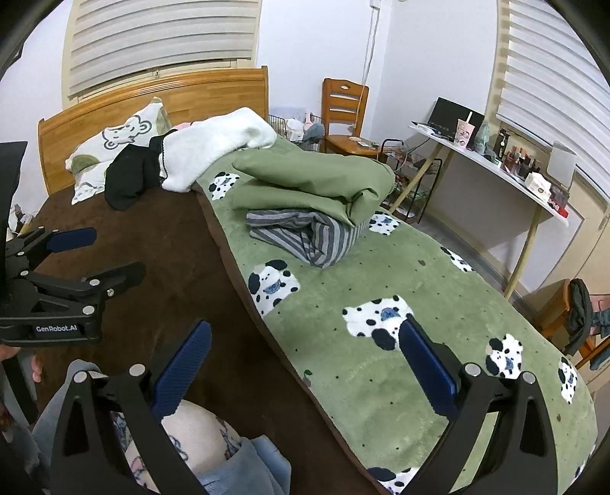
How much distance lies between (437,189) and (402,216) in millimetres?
360

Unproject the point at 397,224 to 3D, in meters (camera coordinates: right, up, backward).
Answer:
(0.219, 0.071, -0.521)

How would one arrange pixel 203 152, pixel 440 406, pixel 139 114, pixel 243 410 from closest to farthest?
pixel 440 406, pixel 243 410, pixel 203 152, pixel 139 114

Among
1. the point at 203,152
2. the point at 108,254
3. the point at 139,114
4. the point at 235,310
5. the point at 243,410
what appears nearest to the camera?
the point at 243,410

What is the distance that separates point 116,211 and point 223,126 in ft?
1.65

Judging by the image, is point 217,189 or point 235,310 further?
point 217,189

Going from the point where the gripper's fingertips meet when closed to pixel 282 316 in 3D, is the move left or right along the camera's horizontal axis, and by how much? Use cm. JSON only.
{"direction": "left", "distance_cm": 3.3}

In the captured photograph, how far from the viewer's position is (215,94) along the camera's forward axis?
1020 mm

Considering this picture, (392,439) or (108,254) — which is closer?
(392,439)

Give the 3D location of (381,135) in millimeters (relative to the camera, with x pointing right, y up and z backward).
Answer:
(654, 1003, -1731)

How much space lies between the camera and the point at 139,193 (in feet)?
2.37

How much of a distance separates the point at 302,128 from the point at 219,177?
0.98 m

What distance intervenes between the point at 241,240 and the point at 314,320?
0.23 metres

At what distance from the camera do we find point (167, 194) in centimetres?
75.1

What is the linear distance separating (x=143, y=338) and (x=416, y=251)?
0.57m

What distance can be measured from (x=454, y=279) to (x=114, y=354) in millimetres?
685

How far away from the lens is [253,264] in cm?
41.8

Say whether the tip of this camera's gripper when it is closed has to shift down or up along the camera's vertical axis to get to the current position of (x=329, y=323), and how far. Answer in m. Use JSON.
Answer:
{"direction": "down", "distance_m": 0.060}

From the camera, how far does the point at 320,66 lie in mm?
1252

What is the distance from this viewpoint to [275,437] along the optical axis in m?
0.27

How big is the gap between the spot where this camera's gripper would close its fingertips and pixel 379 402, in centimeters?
20.2

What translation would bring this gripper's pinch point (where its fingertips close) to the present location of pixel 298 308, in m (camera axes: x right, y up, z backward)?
(-0.010, -0.043, -0.209)

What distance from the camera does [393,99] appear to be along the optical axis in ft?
4.85

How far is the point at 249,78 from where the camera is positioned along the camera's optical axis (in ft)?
3.46

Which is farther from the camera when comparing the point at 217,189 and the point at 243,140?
the point at 243,140

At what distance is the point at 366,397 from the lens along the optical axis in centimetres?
24.3

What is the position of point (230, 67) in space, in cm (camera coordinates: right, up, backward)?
(-43.5, 110.1, -101.1)
